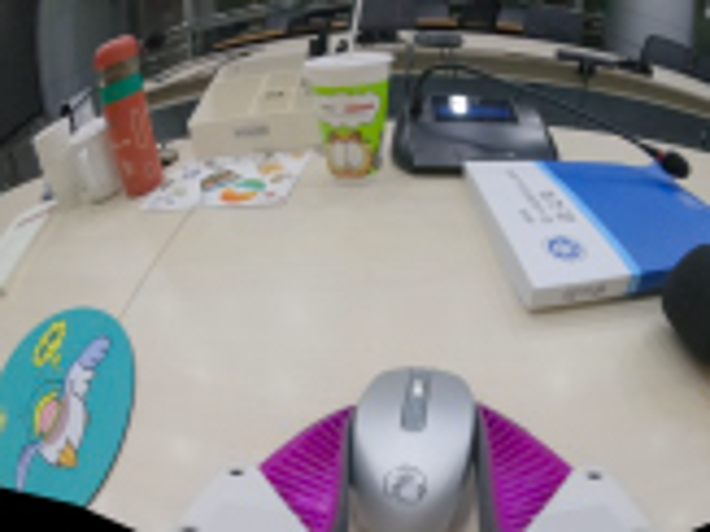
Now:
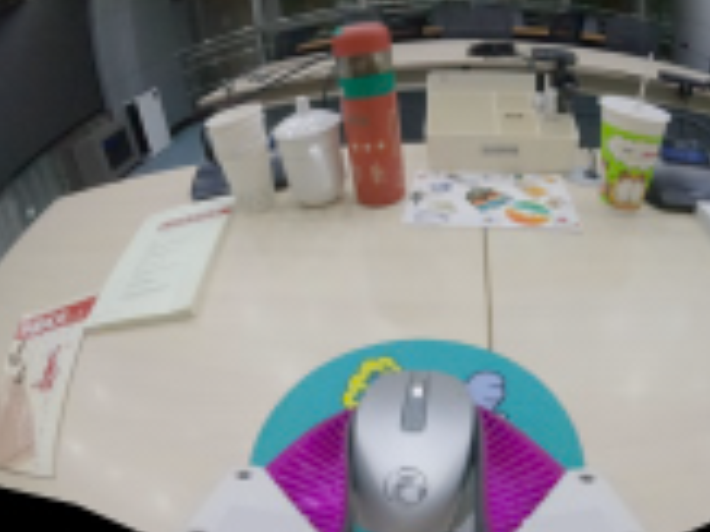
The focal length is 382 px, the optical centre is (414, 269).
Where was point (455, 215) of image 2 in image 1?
[180, 199]
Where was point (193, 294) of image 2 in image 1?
[7, 277]
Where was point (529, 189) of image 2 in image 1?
[264, 167]
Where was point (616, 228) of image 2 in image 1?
[327, 199]
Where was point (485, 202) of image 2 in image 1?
[213, 184]
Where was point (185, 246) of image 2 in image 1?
[20, 240]
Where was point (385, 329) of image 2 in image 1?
[74, 300]
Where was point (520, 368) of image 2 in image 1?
[123, 337]
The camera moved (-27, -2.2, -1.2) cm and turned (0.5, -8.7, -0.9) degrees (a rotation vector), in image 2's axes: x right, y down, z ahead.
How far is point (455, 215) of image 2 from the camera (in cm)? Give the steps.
Match in image 1: (180, 199)
Lens distortion: too large to triangulate
Depth ≈ 44.8 cm
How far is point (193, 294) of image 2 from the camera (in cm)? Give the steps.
Match in image 1: (7, 277)
Lens distortion: too large to triangulate
Depth ≈ 35.2 cm
